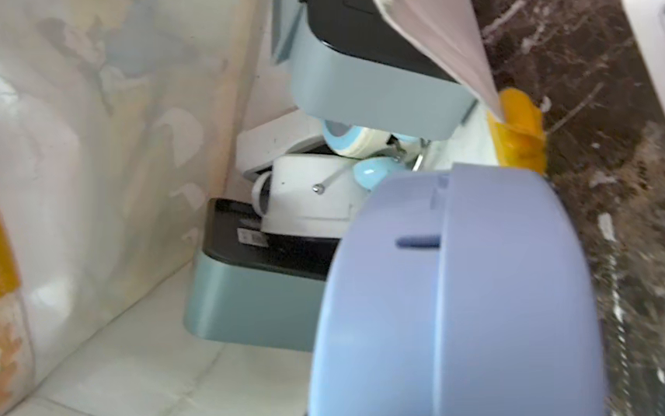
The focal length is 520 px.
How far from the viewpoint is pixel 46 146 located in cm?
30.5

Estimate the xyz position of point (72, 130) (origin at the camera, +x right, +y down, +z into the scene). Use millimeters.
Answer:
(-133, -42, 313)

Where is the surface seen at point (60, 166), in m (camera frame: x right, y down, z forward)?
(-0.136, -0.024, 0.309)

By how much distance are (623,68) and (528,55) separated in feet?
0.211

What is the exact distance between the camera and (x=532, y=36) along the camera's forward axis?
0.261 m

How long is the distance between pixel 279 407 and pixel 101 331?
0.109 metres

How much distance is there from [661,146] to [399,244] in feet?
0.524

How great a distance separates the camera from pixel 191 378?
1.107ft

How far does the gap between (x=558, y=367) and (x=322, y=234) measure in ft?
0.933

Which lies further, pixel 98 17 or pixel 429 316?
pixel 98 17

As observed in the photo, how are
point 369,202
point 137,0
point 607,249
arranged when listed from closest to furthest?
point 369,202
point 607,249
point 137,0

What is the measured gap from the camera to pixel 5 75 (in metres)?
0.293

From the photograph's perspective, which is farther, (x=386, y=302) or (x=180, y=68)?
(x=180, y=68)

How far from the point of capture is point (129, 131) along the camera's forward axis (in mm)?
365

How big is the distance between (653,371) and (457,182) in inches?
6.01

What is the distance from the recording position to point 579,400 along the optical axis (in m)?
0.068

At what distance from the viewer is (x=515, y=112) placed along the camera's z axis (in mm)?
196

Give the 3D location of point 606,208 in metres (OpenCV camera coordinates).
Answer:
(0.119, 0.001, 0.211)

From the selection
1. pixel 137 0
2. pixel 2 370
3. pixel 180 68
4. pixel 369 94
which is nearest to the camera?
pixel 369 94

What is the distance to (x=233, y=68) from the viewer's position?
42.3 cm

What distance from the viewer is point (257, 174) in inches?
16.48

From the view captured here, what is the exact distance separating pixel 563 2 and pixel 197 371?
0.282 metres

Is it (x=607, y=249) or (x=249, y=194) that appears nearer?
(x=607, y=249)
